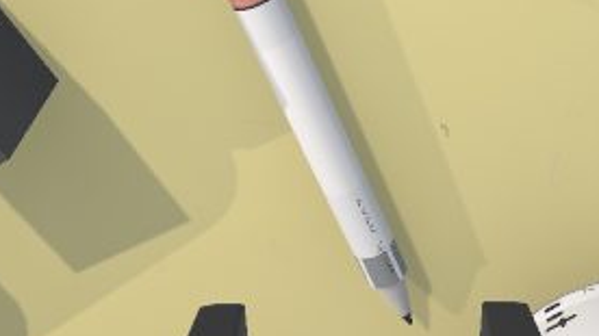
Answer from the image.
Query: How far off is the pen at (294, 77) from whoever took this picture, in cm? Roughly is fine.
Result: 18
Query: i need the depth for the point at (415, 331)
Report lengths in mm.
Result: 231
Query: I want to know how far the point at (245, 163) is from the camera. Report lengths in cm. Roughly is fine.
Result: 21
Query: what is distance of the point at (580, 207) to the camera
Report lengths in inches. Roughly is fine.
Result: 8
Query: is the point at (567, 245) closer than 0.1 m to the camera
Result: no
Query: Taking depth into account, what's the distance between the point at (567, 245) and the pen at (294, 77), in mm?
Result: 82
